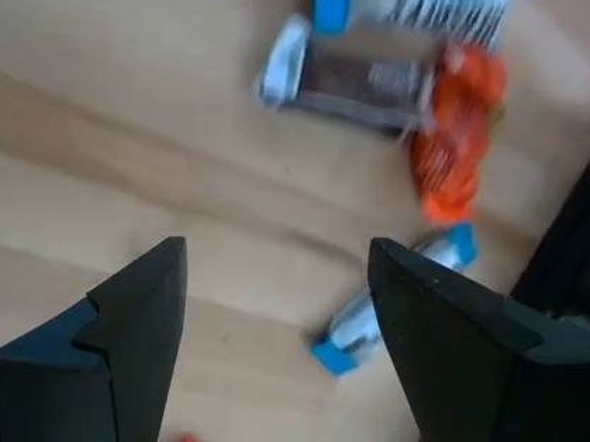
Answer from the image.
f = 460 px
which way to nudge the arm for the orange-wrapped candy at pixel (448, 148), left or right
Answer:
right
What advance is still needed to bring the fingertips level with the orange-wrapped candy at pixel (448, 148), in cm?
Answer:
8.3
